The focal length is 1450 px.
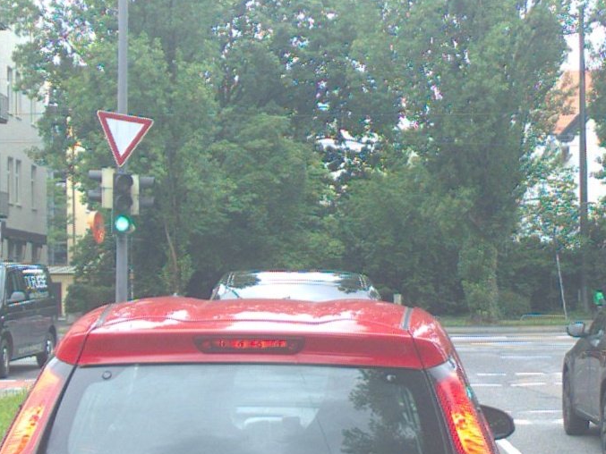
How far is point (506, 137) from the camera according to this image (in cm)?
5166

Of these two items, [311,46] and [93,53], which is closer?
[93,53]

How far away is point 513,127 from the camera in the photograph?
53358 mm

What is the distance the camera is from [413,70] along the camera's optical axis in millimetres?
49774

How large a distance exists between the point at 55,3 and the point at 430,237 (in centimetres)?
1710

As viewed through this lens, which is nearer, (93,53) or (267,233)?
(93,53)

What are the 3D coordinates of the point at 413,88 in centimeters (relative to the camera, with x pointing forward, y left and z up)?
(4977, -380, 453)

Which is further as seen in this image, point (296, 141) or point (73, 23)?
point (296, 141)

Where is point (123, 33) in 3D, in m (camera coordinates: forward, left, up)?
(50.80, 6.22, 6.39)

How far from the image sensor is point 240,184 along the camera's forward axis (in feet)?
193

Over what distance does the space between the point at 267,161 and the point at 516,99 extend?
13498mm

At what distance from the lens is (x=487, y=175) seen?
52406mm

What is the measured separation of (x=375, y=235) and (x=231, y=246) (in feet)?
19.6

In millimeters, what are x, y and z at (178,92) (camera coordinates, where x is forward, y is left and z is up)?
(50577, 4293, 4454)

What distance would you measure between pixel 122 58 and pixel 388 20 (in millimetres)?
9710

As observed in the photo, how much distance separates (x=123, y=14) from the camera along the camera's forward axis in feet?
168

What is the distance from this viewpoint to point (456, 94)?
5180 centimetres

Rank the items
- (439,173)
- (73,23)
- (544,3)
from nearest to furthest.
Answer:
1. (544,3)
2. (439,173)
3. (73,23)

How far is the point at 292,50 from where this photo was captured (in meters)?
69.0

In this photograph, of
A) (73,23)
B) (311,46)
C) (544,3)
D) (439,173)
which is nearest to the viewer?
(544,3)

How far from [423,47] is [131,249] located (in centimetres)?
1552

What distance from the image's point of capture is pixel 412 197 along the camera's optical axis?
59.0 m

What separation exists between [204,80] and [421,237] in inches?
460
